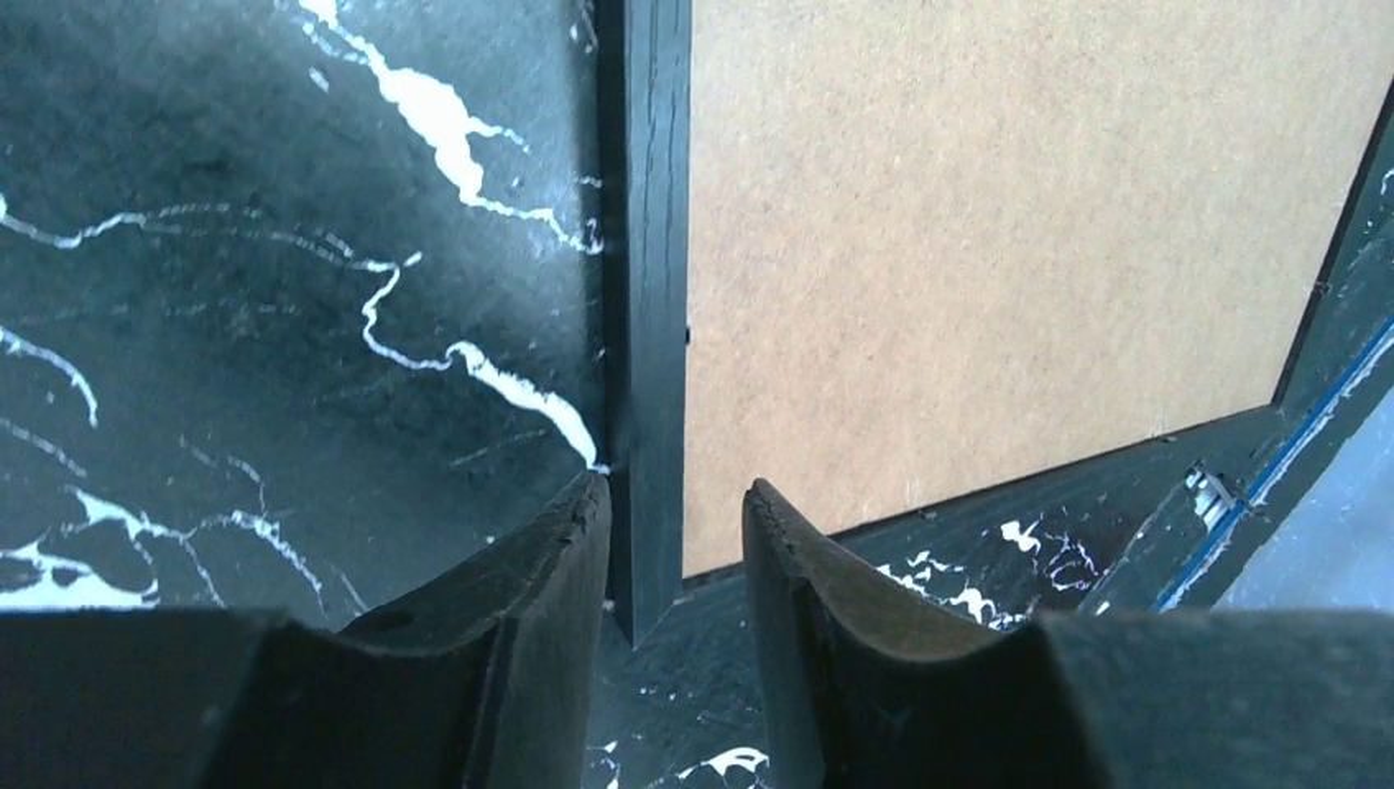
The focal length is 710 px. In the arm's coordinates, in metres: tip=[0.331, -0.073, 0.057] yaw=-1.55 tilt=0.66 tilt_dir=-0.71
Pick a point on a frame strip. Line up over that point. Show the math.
Frame strip: at (650, 331)
Spot straight below the gripper: (615, 427)
Gap right in the image ~ 0.009 m
Gap up in the image ~ 0.025 m
Image right, in the arm's axes = (cos(yaw), sin(yaw)) = (cos(-1.55), sin(-1.55)) = (0.021, -1.000)
Image up, in the arm's axes = (-sin(yaw), cos(yaw)) = (1.000, 0.021)
Move = gap right * image right + gap up * image up = 0.009 * (0.021, -1.000) + 0.025 * (1.000, 0.021) = (0.025, -0.008) m
New position = tip + move = (0.331, -0.073) + (0.025, -0.008) = (0.356, -0.081) m
Distance to move = sqrt(0.025**2 + (-0.008)**2) = 0.026 m
Lined up to begin with (within 0.02 m)? 0.026 >= 0.02, so no
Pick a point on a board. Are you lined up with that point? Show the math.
Board: at (985, 245)
Spot straight below the gripper: (615, 427)
Gap right in the image ~ 0.116 m
Gap up in the image ~ 0.036 m
Image right, in the arm's axes = (cos(yaw), sin(yaw)) = (cos(-1.55), sin(-1.55)) = (0.021, -1.000)
Image up, in the arm's axes = (-sin(yaw), cos(yaw)) = (1.000, 0.021)
Move = gap right * image right + gap up * image up = 0.116 * (0.021, -1.000) + 0.036 * (1.000, 0.021) = (0.038, -0.115) m
New position = tip + move = (0.331, -0.073) + (0.038, -0.115) = (0.369, -0.188) m
Distance to move = sqrt(0.038**2 + (-0.115)**2) = 0.121 m
Lined up (within 0.02 m)? 0.121 >= 0.02, so no
